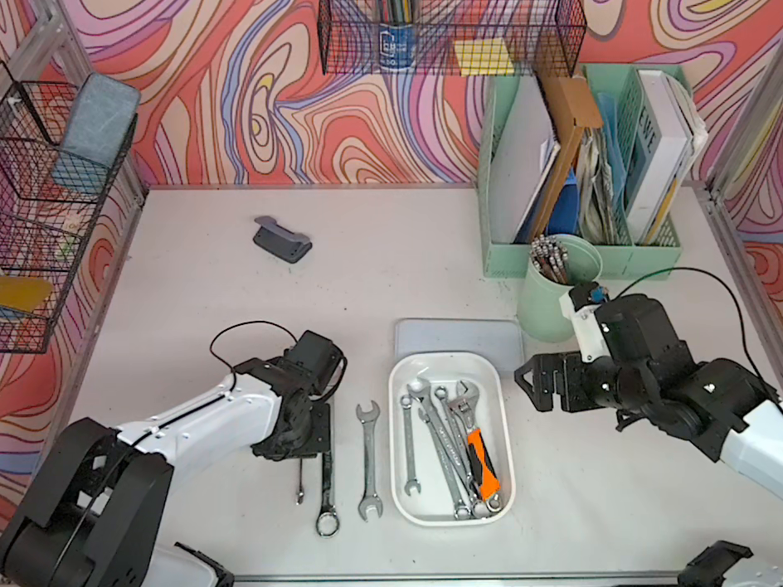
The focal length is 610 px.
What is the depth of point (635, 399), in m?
0.627
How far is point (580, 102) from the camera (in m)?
0.868
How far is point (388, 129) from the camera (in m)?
1.166
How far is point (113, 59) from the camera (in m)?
1.029
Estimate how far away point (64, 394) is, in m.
0.999
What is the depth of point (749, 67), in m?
1.059
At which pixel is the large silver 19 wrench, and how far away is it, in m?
(420, 390), 0.935 m
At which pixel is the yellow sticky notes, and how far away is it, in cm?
(490, 55), 92.7 cm
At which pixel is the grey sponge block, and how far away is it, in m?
(104, 110), 0.823 m
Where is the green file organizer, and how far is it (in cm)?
(609, 156), 95.3 cm
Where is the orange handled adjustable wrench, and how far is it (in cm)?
(489, 497), 82.0 cm
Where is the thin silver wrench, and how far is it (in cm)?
(406, 400), 93.0 cm
